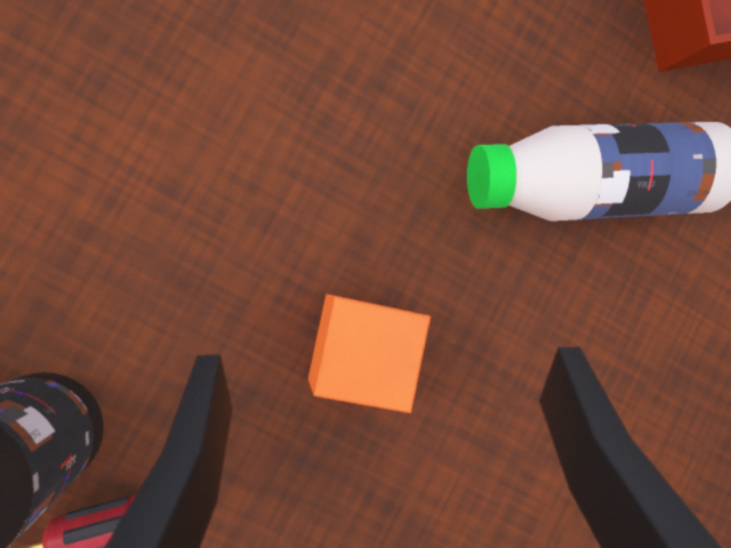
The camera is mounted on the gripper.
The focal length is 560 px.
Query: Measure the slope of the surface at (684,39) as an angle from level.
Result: around 90 deg
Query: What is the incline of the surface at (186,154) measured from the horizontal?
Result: around 0 deg
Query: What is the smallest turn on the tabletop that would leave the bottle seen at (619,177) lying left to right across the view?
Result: around 4 deg
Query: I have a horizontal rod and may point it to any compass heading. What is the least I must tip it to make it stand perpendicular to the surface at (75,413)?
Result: around 0 deg
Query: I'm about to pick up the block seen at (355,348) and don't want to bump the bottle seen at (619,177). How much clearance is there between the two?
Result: around 6 cm
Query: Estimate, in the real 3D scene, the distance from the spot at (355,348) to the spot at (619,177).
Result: around 14 cm
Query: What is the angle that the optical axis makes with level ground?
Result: around 81 deg
